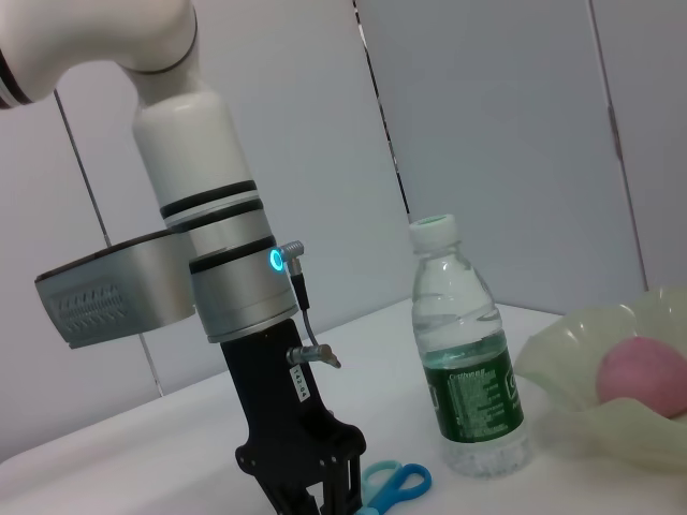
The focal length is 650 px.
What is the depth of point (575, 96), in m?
0.60
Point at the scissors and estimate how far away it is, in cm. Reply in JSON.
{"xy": [388, 494], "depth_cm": 44.9}
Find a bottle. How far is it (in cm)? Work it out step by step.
Location: (456, 317)
Opposite edges: (432, 218), (493, 476)
Apparent size = √((493 − 432)² + (476 − 218)²) = 265 px
Real size ≈ 17.8 cm
Distance from the camera = focal length × real size / apparent size = 650 × 17.8 / 265 = 43.7 cm
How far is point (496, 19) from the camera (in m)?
0.66
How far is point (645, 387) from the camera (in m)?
0.44
